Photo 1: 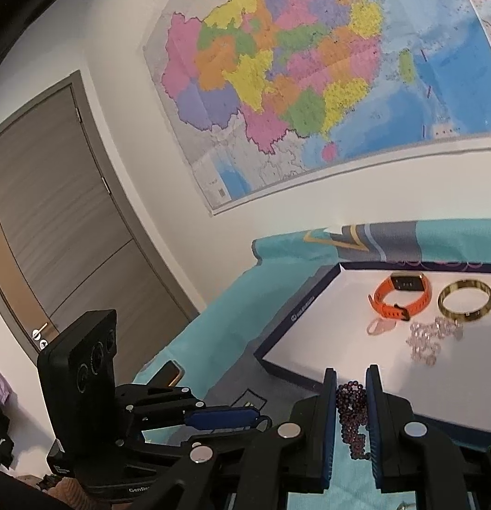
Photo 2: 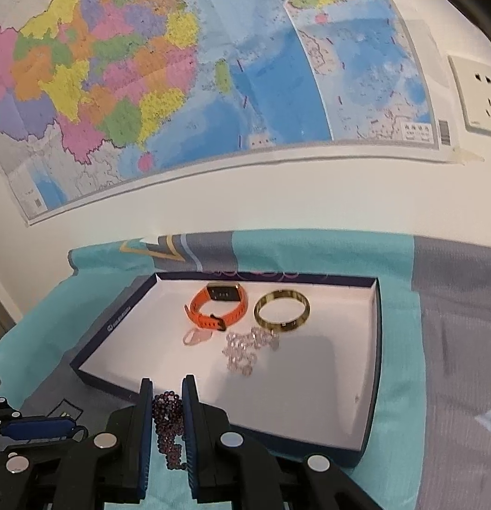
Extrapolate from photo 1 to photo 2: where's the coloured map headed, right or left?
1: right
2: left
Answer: 2
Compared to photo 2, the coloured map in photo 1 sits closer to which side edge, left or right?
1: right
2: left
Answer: 1
